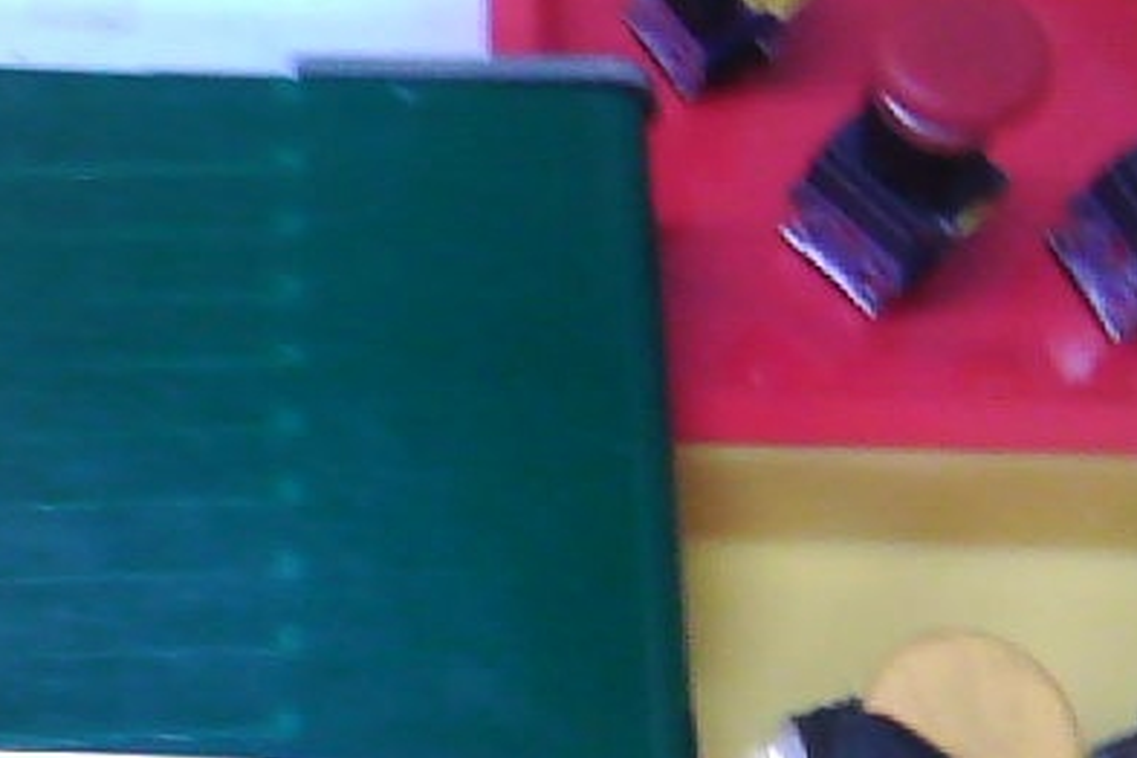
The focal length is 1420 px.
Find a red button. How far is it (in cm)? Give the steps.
Position in the image: (959, 62)
Edges: (899, 115), (1013, 0)
Apparent size = √((1013 − 899)² + (115 − 0)²) = 162 px
True size ≈ 3.6 cm
Depth = focal length × true size / apparent size = 1420 × 3.6 / 162 = 31.6 cm
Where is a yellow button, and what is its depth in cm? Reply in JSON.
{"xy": [967, 692], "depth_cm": 25.8}
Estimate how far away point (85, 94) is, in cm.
30.9
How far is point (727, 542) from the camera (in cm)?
34.6
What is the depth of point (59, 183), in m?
0.302
